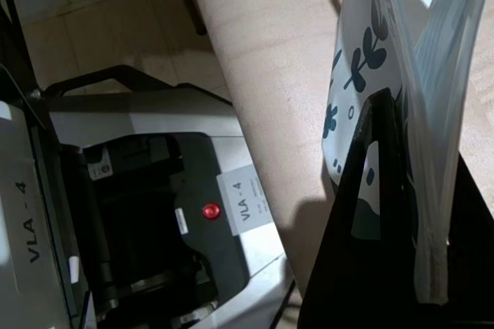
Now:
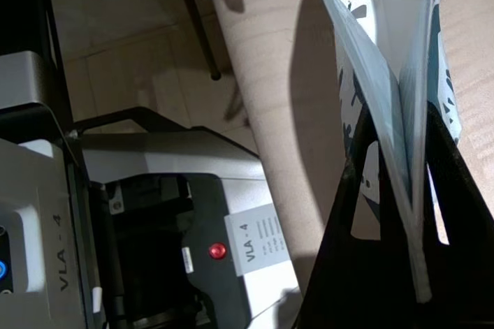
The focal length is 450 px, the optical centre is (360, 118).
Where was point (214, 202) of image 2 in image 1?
[204, 162]
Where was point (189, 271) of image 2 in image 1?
[184, 232]
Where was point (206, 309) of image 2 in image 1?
[205, 269]
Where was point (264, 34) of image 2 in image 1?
out of view
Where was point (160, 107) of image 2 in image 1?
[145, 65]
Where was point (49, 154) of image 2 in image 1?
[8, 116]
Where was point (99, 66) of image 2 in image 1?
[78, 25]
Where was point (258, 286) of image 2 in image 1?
[255, 244]
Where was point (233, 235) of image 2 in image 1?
[226, 194]
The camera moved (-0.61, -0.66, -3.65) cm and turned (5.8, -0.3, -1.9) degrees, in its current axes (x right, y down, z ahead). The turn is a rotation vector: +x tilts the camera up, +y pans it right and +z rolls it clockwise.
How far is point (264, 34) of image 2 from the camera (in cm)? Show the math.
Same point in image 1: out of view, so can't triangulate
Estimated depth ~ 31.4 cm
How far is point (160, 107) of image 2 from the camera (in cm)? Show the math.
Same point in image 1: (145, 65)
Lens distortion: small
Corrected for the turn = (145, 65) rotated by (-5.8, 0.3, 1.9) degrees = (151, 104)
Disparity in x = 151 - 160 = -9 px, too small to triangulate
Estimated depth ~ 112.8 cm
